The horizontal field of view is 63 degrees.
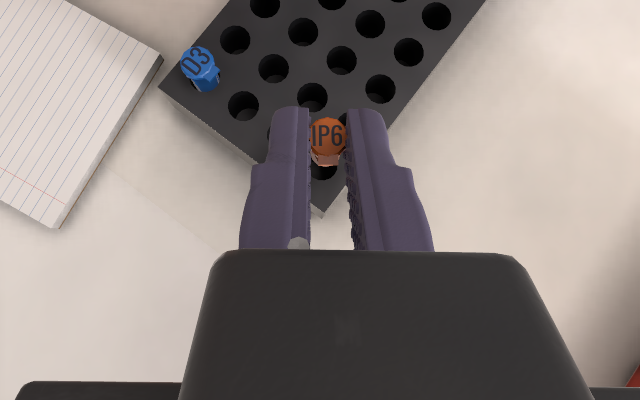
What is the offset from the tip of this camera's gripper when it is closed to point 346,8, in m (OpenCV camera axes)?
(0.009, -0.058, 0.050)

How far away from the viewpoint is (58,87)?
23.0cm

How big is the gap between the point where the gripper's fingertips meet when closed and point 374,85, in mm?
71

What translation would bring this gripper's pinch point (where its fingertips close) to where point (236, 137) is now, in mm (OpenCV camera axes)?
(-36, -3, 42)

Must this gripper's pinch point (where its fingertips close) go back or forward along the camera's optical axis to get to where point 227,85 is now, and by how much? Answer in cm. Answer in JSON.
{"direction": "forward", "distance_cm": 4.5}

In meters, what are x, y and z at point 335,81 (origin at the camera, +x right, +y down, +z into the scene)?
(0.006, -0.049, 0.214)

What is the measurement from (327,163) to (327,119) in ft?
0.044

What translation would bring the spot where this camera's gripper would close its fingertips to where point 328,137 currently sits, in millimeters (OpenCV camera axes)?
(0, 3, -9)

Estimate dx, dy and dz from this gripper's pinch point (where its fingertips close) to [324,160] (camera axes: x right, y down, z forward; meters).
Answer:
(-0.001, 0.010, -0.009)

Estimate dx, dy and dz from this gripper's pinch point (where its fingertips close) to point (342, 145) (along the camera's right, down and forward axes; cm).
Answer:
(0.5, 0.5, -0.9)

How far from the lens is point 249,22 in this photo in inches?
8.48

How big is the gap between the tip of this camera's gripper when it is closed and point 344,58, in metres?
0.073

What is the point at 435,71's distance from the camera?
24.5 centimetres

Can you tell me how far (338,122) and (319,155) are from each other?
0.46 inches

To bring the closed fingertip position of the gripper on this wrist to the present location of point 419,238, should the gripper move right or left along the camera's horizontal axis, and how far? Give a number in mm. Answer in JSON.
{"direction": "right", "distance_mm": 18}

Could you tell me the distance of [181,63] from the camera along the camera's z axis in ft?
0.640

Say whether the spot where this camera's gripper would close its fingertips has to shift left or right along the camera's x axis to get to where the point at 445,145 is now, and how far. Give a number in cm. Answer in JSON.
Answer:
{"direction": "right", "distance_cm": 5.6}

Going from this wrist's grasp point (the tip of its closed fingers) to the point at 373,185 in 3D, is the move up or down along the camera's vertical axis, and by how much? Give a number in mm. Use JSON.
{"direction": "down", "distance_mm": 19}

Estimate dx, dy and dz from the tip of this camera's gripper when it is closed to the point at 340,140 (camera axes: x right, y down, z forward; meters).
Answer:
(0.004, 0.004, -0.009)
